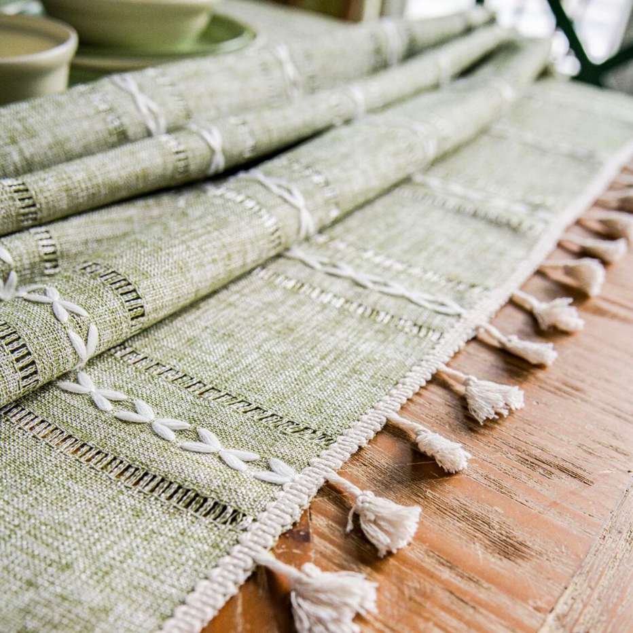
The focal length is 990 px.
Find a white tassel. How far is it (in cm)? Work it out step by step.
Position in the image: (380, 517)
Opposite edges: (327, 476), (410, 540)
Size in pixels = sqrt((410 - 327)^2 + (540 - 476)^2) = 105 px
True size ≈ 3.2 cm
Depth = focal length * true size / size in pixels = 990 * 3.2 / 105 = 30.2 cm
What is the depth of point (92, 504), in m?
0.297
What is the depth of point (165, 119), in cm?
44.0
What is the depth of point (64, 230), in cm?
38.2
